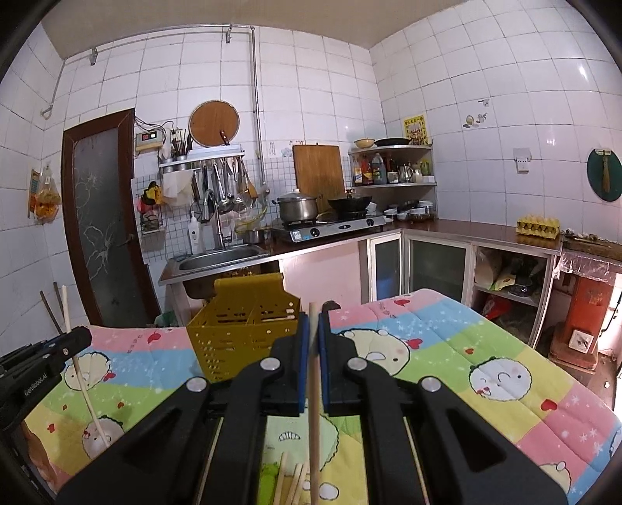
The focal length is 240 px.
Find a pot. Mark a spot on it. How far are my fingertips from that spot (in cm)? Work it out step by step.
Where the fingertips would meet: at (313, 321), depth ≈ 12.9 cm
Pot: at (296, 206), depth ≈ 141.2 cm
Forward = object depth - fingertip depth = 141.2 - 12.9 = 128.3 cm
Right of the fingertips ≈ -9.0 cm
Down from the fingertips ≈ -33.0 cm
Distance = √(forward² + right² + down²) = √(128.3² + (-9.0)² + (-33.0)²) = 132.8 cm
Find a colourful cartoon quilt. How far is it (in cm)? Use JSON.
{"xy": [420, 333], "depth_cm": 38.9}
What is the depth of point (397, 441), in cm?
4.2
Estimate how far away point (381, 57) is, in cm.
183.1
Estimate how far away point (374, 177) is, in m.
1.957
